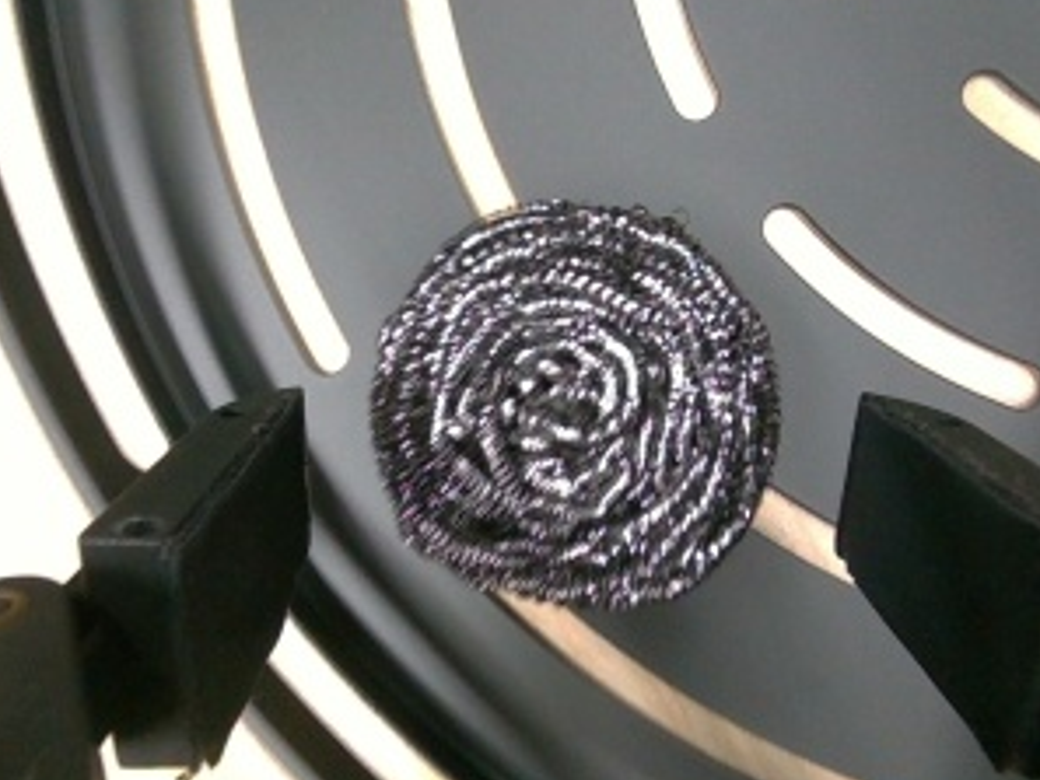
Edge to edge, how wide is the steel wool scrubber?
Around 0.057 m across.
